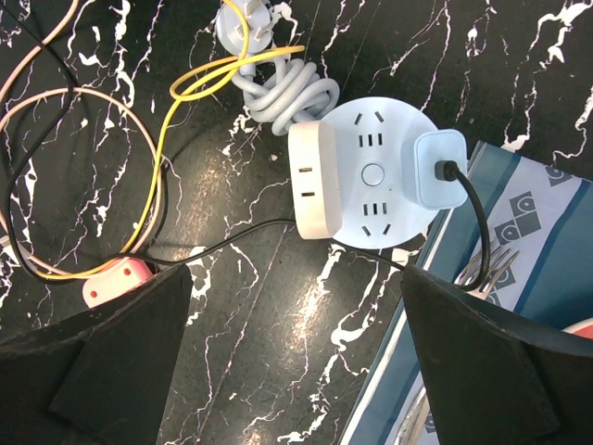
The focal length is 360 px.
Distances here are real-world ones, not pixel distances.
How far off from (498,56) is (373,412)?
283mm

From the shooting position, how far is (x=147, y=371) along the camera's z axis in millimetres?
107

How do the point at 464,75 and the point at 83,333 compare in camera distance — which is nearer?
the point at 83,333

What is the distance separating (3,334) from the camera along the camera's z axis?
321 mm

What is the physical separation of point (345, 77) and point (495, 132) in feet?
0.373

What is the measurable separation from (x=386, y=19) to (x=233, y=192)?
166 millimetres

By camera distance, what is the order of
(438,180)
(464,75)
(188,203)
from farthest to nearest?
(188,203), (464,75), (438,180)

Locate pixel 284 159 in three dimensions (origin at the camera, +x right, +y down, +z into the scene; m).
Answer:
(-0.011, -0.050, 0.273)

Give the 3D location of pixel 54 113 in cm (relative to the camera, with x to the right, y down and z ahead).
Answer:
(-19.7, -9.0, 28.7)

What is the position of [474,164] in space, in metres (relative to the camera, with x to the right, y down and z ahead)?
(0.123, -0.044, 0.255)

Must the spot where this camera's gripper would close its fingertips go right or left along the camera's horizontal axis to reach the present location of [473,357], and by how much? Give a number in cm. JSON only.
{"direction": "right", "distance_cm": 4.4}

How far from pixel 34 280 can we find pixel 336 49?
313 mm

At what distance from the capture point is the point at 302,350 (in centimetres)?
29.4

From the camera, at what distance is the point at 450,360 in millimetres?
101

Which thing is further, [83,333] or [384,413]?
[384,413]

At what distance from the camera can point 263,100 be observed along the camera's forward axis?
0.730 feet

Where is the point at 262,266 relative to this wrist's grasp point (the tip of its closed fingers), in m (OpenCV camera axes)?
(-0.028, 0.012, 0.138)

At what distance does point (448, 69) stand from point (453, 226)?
0.112m

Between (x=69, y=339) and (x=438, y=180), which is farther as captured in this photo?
(x=438, y=180)

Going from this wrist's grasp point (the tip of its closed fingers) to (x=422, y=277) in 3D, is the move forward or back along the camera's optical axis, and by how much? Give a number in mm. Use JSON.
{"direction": "back", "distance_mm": 24}

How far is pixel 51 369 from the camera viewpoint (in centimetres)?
6.7

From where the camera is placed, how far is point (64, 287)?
1.011 feet

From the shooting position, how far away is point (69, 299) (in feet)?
1.015

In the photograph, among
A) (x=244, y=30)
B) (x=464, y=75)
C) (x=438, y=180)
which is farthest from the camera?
(x=464, y=75)

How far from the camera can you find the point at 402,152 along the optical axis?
0.747 ft

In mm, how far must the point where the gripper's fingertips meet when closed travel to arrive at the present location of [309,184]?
58

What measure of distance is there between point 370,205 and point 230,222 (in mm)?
110
